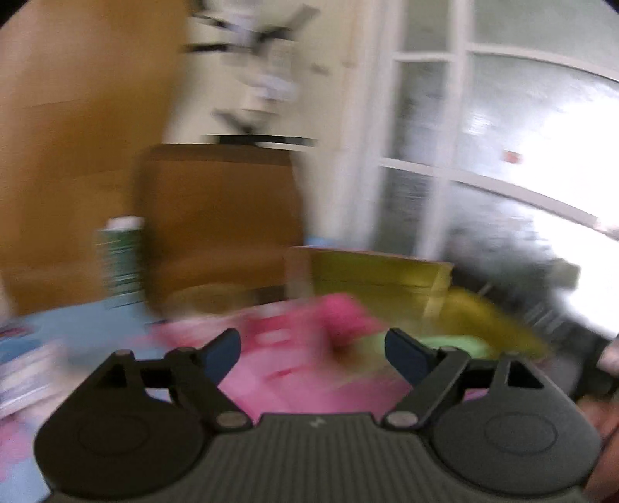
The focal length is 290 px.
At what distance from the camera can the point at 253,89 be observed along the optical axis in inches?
17.54

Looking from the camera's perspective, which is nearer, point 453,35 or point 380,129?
point 453,35

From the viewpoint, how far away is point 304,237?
638 mm

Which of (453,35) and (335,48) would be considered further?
(335,48)

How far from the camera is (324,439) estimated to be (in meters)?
0.05

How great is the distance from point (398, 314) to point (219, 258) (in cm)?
33.1

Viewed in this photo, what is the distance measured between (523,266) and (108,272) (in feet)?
2.23

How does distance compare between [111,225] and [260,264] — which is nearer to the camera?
[111,225]

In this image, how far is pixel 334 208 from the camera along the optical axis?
28.16 inches

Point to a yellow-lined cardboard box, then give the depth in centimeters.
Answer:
(371, 271), 51.1 centimeters

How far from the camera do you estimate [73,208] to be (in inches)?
12.70

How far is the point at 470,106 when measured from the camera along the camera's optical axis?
0.44m

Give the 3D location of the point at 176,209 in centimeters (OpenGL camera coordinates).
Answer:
(-23.4, 9.0, -43.3)

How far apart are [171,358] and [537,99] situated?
0.60m

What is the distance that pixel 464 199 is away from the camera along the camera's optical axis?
496mm

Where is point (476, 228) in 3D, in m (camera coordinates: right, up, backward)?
(0.302, 0.067, -0.486)

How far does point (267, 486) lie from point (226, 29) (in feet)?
1.89

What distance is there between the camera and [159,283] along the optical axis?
0.44 meters
